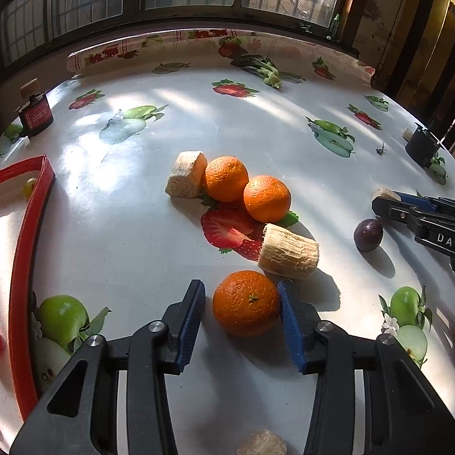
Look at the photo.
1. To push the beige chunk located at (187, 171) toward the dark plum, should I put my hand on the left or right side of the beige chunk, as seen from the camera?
left
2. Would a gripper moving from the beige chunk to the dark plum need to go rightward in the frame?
yes
